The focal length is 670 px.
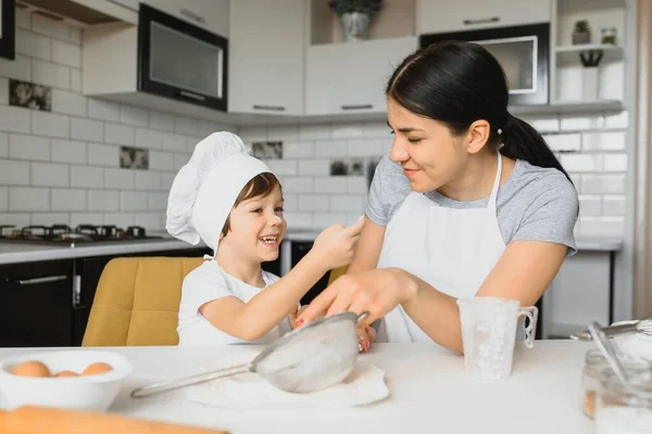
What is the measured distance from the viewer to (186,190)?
1432 mm

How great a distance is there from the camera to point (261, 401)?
2.72ft

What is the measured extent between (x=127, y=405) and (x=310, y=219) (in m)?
3.38

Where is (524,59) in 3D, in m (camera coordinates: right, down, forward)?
(1.02, -0.81, 3.44)

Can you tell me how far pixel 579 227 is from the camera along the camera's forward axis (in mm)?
3695

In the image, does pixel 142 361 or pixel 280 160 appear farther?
pixel 280 160

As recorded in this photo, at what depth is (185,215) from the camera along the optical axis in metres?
1.47

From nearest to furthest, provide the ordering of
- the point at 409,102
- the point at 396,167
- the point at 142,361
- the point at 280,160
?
1. the point at 142,361
2. the point at 409,102
3. the point at 396,167
4. the point at 280,160

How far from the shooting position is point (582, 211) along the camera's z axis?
145 inches

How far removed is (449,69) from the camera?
1350mm

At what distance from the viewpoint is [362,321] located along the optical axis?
963 millimetres

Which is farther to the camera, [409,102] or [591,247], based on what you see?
[591,247]

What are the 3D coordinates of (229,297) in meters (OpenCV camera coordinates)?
(-0.18, 0.15, 1.27)

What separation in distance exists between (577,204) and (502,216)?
6.5 inches

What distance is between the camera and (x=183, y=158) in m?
3.87

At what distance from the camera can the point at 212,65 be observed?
3562 millimetres

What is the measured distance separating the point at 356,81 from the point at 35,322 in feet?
7.35

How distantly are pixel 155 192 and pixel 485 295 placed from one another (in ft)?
8.94

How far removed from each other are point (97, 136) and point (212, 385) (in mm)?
2573

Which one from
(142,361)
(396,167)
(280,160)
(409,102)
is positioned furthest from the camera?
(280,160)

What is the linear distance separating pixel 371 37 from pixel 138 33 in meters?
1.61

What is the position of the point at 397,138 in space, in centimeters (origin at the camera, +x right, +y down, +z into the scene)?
(15, -17, 142)

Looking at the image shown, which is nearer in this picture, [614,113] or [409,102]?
[409,102]
